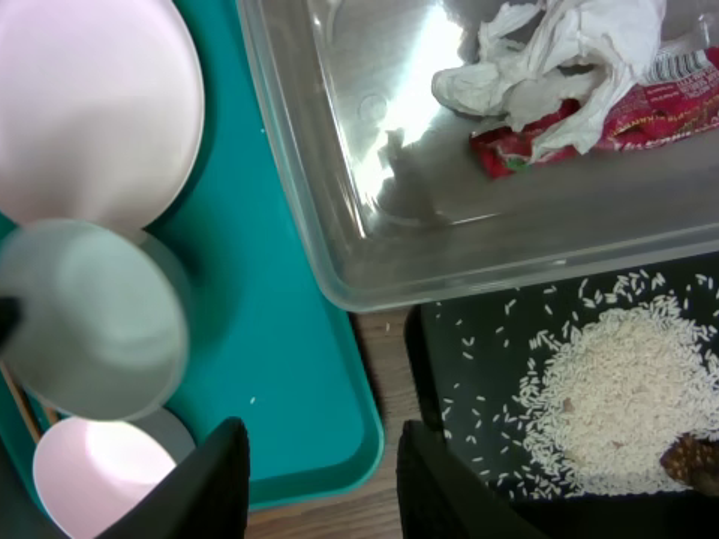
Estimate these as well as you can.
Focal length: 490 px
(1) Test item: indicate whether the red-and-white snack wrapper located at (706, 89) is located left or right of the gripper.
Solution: Hmm, right.
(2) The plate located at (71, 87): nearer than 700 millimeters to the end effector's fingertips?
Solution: Yes.
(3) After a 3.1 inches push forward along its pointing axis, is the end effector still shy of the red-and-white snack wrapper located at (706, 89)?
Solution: Yes.
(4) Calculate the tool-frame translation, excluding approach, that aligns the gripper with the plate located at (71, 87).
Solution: The sideways and vertical offset from the gripper's axis to the plate located at (71, 87) is 166 millimeters left and 47 millimeters up.
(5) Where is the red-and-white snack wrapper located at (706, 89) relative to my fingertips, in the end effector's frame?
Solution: It's 187 millimeters right, 53 millimeters up and 180 millimeters forward in the gripper's frame.
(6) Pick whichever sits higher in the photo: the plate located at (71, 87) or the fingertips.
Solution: In the photo, the plate located at (71, 87) appears higher than the fingertips.
